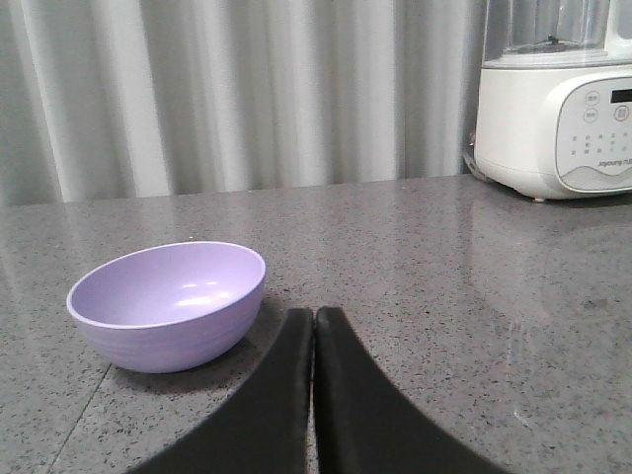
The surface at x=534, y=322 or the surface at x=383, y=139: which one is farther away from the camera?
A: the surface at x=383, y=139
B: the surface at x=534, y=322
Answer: A
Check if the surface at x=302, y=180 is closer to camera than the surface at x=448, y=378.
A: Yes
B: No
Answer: B
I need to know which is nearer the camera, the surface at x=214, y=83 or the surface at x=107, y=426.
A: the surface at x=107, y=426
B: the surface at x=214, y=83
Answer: A
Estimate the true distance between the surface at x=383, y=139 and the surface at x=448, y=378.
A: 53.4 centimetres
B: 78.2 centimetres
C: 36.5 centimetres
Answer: A
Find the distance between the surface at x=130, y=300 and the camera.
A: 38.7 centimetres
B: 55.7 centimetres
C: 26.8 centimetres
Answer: A
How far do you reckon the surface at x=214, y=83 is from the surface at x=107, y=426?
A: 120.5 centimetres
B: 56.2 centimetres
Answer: B
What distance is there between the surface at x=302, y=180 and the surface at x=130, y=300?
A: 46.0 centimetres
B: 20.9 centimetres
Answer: A
